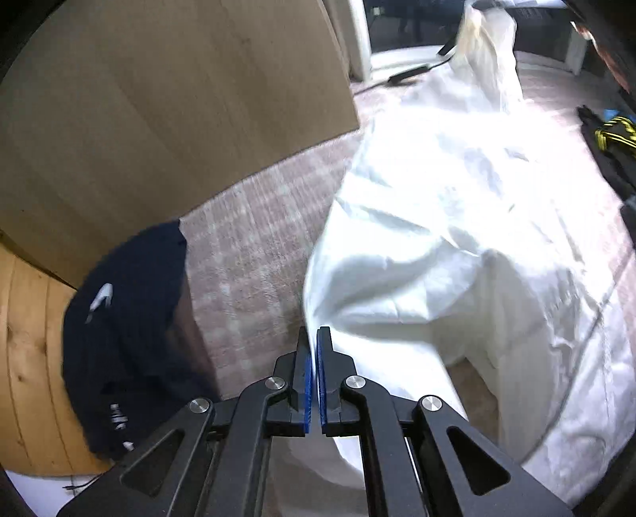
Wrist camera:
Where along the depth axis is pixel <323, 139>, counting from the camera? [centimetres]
about 28.3 cm
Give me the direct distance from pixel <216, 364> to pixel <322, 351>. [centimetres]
about 17.3 cm
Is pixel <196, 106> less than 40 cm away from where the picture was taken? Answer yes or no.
yes
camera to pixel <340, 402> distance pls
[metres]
about 0.072 m
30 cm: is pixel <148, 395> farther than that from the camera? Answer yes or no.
no
